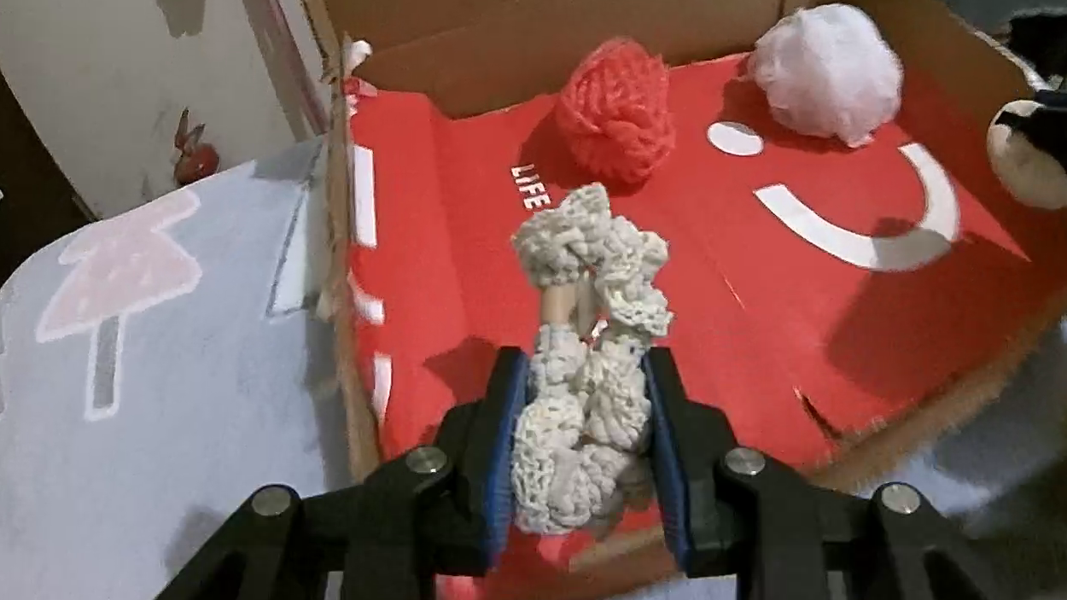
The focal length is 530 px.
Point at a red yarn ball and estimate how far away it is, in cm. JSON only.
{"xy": [615, 119], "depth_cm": 23.9}
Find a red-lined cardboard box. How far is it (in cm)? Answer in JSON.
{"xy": [837, 320], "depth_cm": 20.7}
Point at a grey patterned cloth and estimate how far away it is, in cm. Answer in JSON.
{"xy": [139, 320], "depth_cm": 21.4}
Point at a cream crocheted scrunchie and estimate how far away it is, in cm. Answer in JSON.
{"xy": [582, 320], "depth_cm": 12.0}
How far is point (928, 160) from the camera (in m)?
0.275
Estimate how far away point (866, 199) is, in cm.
25.5
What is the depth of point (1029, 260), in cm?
21.9
